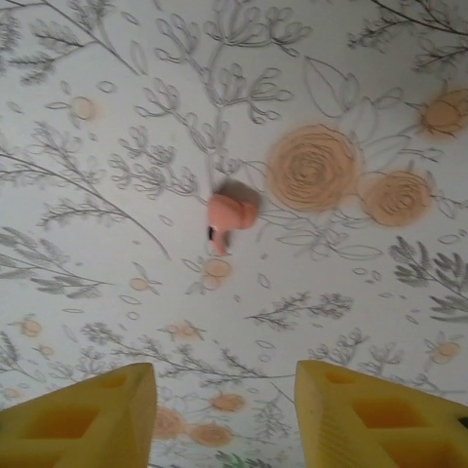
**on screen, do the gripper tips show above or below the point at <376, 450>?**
Above

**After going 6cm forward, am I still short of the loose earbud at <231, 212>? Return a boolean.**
True

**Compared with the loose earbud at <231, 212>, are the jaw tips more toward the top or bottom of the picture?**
Bottom

